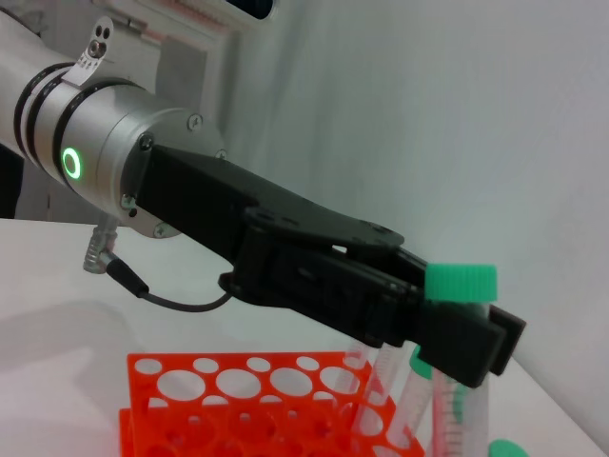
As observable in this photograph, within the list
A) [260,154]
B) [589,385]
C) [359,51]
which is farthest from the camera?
[260,154]

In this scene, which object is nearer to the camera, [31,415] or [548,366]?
[31,415]

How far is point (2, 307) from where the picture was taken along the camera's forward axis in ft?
1.446

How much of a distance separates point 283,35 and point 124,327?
0.815 metres

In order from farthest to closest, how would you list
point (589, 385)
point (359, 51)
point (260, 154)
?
1. point (260, 154)
2. point (359, 51)
3. point (589, 385)

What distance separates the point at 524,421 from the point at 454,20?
1.468 feet

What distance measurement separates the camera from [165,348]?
17.40 inches

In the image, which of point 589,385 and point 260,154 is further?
point 260,154

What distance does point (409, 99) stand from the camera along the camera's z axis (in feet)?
2.441

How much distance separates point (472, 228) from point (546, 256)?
0.339 ft

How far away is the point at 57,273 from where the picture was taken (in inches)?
19.67

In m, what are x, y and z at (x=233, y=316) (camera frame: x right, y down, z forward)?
(-0.066, 0.074, 0.495)

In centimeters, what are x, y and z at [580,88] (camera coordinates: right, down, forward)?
(23.8, -12.5, 51.4)

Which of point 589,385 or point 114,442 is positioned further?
point 589,385

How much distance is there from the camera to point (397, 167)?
2.497 ft

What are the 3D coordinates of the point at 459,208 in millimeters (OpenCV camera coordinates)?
(166, -25, 648)

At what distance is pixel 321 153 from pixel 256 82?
37.5 centimetres

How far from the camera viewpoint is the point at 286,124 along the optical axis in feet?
3.589

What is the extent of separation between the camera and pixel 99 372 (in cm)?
40.7

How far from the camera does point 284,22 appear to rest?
1123mm

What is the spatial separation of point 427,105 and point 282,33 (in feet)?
1.707

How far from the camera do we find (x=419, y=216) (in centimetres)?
71.4

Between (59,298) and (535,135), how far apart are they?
0.451 meters
